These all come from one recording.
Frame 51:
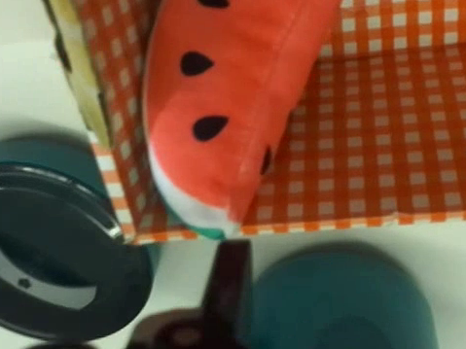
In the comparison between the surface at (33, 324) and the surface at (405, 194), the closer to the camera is the surface at (405, 194).
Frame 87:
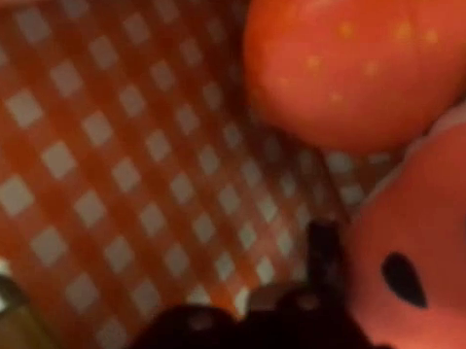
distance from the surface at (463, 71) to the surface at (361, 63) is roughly 2.2 cm
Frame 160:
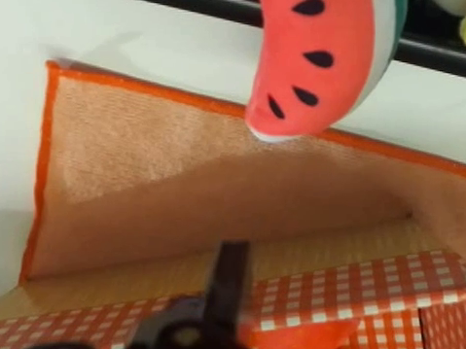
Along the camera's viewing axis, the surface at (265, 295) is 31.1 cm out.
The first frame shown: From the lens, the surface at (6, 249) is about 35.8 cm away.
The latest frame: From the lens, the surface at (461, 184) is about 36.1 cm away.
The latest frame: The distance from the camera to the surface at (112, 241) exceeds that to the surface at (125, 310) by 6.2 cm.
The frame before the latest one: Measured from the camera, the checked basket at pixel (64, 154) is 12.6 cm away.
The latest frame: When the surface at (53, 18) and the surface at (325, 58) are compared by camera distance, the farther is the surface at (53, 18).
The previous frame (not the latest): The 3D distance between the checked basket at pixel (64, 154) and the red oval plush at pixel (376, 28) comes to 5.8 cm.
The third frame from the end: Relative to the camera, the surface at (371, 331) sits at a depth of 31.6 cm.
